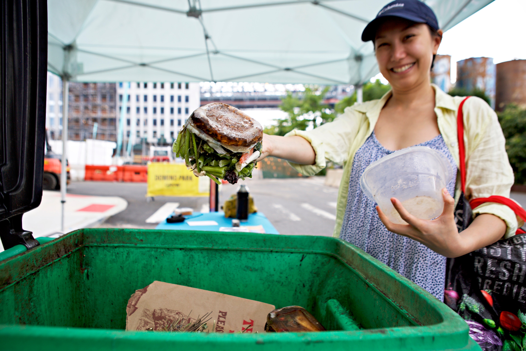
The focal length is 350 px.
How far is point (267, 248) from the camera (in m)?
1.047
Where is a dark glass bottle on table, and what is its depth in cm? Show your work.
Location: (242, 203)
Edges: (241, 220), (242, 185)
Size in pixels = √((242 − 241)² + (220 − 185)²) = 35 px
Real size ≈ 24.0 cm
Distance from the camera = focal length × real size ÷ size in pixels = 350 × 24.0 ÷ 35 = 240.0 cm
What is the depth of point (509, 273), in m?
1.013
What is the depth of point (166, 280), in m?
1.040
